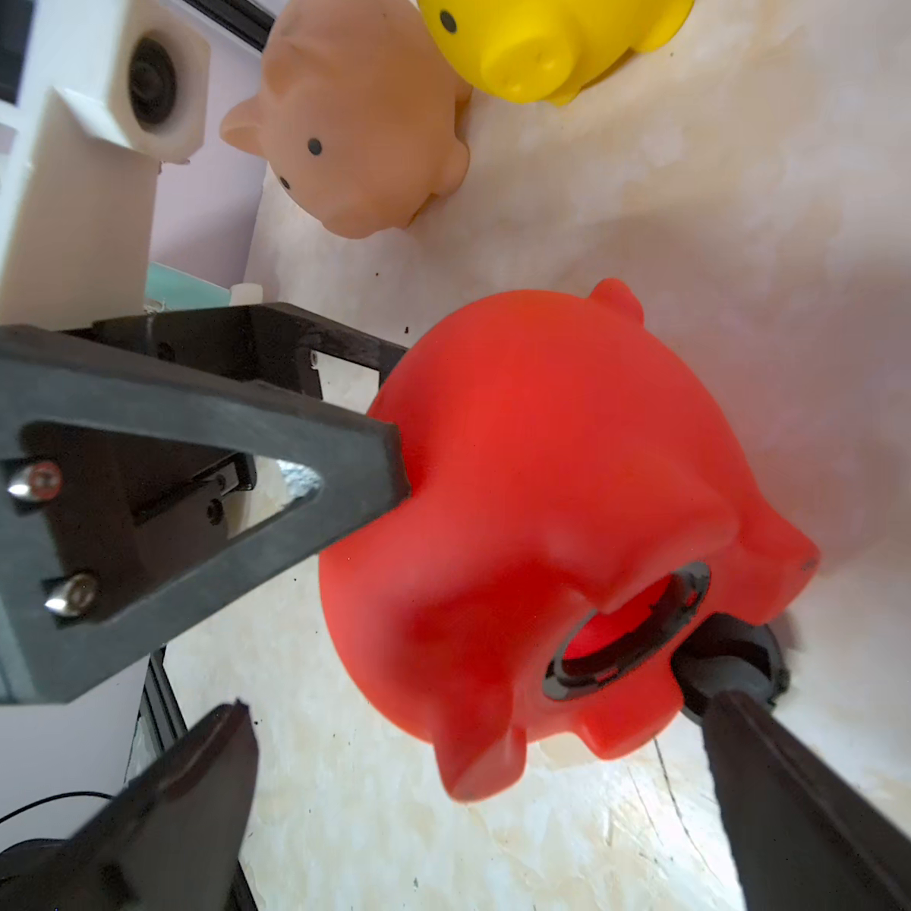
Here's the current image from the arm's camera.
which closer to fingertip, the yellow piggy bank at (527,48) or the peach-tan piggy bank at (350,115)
yellow piggy bank
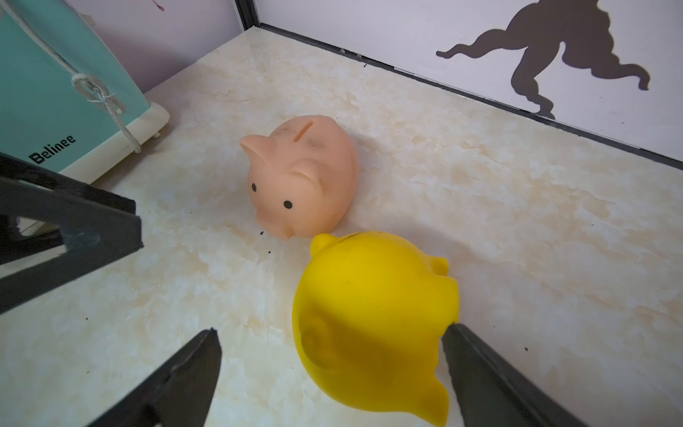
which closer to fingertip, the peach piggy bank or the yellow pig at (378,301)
yellow pig
